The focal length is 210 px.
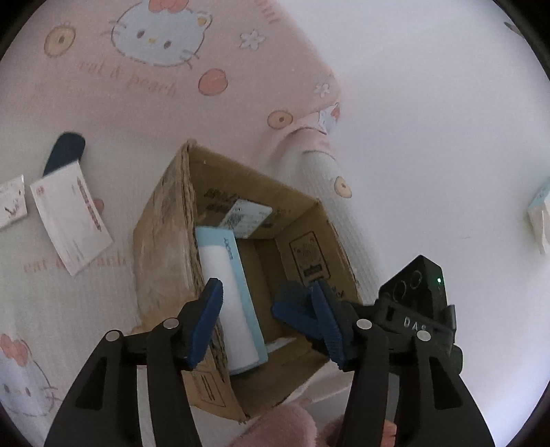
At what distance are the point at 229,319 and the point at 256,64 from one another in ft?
1.573

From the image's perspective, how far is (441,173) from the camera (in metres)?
0.412

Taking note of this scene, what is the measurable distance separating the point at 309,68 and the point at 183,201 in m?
0.499

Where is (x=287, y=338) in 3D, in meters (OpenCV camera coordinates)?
(0.026, 0.177, 0.309)

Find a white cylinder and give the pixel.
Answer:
(227, 292)

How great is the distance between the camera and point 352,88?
0.529 m

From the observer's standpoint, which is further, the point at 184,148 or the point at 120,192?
the point at 120,192

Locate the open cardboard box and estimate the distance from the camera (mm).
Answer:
(165, 241), 169 mm

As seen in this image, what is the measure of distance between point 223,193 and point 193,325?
8.16 inches

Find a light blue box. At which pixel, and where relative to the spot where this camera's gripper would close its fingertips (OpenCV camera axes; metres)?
(237, 261), offset (-0.037, 0.001, 0.102)

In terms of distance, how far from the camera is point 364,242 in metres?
0.414

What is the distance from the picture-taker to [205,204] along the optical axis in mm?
265

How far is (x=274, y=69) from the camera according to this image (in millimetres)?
386

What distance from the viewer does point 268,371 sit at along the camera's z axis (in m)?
0.181

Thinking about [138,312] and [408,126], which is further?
[408,126]

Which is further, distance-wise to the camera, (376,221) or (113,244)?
(376,221)

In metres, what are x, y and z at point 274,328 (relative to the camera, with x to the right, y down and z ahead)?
(0.008, 0.207, 0.410)

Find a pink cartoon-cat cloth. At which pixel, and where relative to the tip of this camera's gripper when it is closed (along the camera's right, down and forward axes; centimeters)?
(138, 86), offset (-24.7, -30.0, 13.6)

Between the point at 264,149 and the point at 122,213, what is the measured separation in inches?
14.59

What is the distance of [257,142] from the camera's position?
520mm

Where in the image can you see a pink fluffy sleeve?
[282,426]

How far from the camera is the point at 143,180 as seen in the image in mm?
336

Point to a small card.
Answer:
(12, 203)
